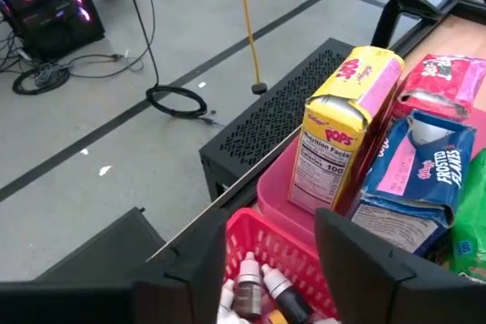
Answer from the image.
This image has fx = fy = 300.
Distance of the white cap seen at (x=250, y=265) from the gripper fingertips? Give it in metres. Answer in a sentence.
The distance from the fingertips to the white cap seen at (x=250, y=265) is 0.127 metres.
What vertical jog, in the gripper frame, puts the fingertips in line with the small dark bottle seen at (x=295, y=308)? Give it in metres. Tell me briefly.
Move the gripper 0.107 metres down.
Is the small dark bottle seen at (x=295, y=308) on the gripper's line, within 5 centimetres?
no
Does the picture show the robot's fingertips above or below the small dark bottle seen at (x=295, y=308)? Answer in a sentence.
The robot's fingertips appear above the small dark bottle seen at (x=295, y=308) in the picture.
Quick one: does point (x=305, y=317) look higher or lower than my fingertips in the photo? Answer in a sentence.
In the photo, point (x=305, y=317) appears lower than the fingertips.
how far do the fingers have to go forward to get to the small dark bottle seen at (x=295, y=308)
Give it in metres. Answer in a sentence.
Measured along the approach axis, the fingertips are short of the small dark bottle seen at (x=295, y=308) by 0.061 metres.
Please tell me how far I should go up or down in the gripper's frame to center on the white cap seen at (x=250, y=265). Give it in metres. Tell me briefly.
The gripper should go 0.091 metres down.
